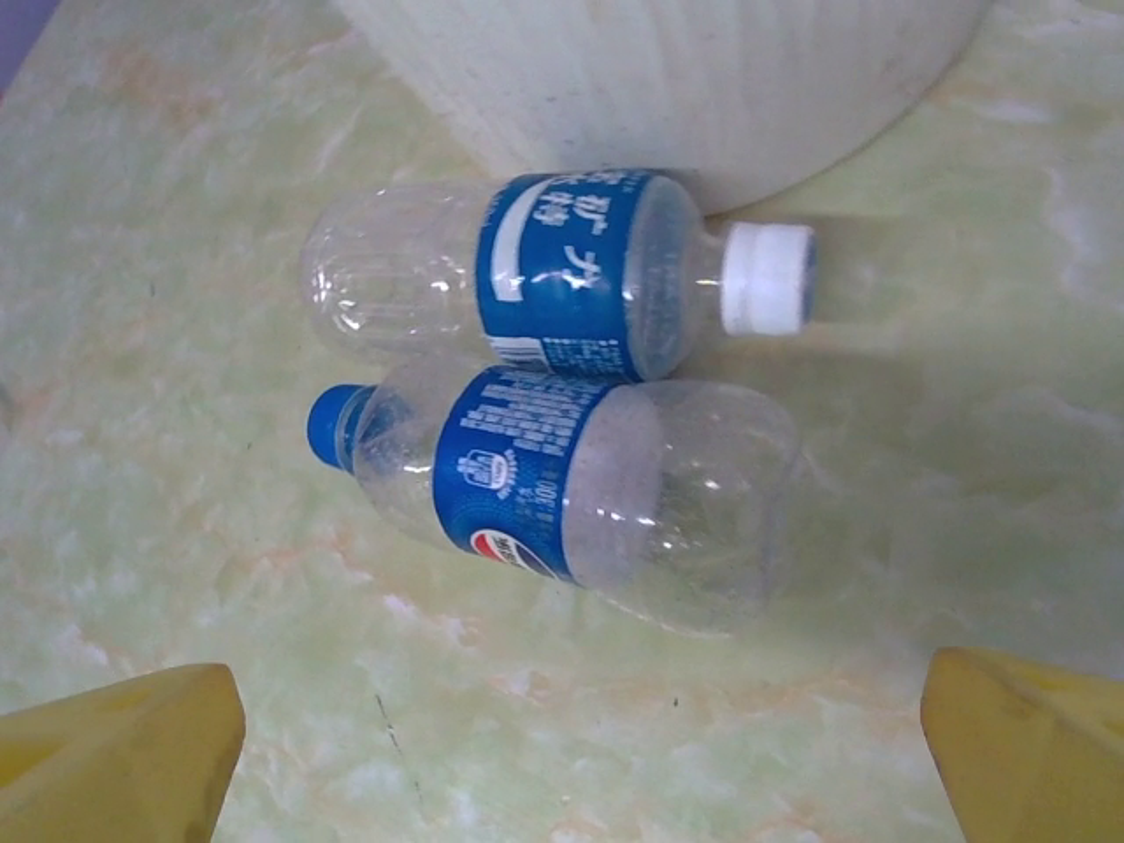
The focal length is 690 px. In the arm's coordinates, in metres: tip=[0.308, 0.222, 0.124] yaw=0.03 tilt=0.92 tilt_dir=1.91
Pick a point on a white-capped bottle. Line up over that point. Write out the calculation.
White-capped bottle: at (545, 273)
Where the gripper would land: (734, 708)
Offset right in the image ≈ -0.026 m
Offset up in the image ≈ 0.107 m
Image right, in the arm's axes = (cos(yaw), sin(yaw)) = (cos(0.03), sin(0.03)) = (1.000, 0.030)
Image up, in the arm's axes = (-sin(yaw), cos(yaw)) = (-0.030, 1.000)
Move = offset right × image right + offset up × image up = -0.026 × (1.000, 0.030) + 0.107 × (-0.030, 1.000) = (-0.029, 0.106) m
Goal = tip + move = (0.308, 0.222) + (-0.029, 0.106) = (0.279, 0.328) m
Distance to move = √((-0.029)² + 0.106²) = 0.110 m
Lined up already (within 0.02 m)? 0.110 ≥ 0.02, so no
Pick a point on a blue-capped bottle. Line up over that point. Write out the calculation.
Blue-capped bottle: at (562, 483)
Where the gripper would land: (734, 708)
Offset right in the image ≈ -0.024 m
Offset up in the image ≈ 0.049 m
Image right, in the arm's axes = (cos(yaw), sin(yaw)) = (cos(0.03), sin(0.03)) = (1.000, 0.030)
Image up, in the arm's axes = (-sin(yaw), cos(yaw)) = (-0.030, 1.000)
Move = offset right × image right + offset up × image up = -0.024 × (1.000, 0.030) + 0.049 × (-0.030, 1.000) = (-0.025, 0.048) m
Goal = tip + move = (0.308, 0.222) + (-0.025, 0.048) = (0.283, 0.270) m
Distance to move = √((-0.025)² + 0.048²) = 0.054 m
Lined up already (within 0.02 m)? 0.054 ≥ 0.02, so no
